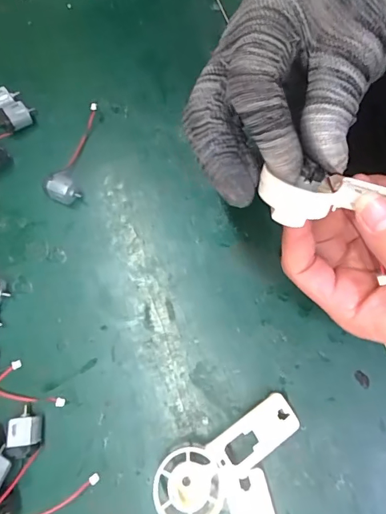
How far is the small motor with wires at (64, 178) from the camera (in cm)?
33.1
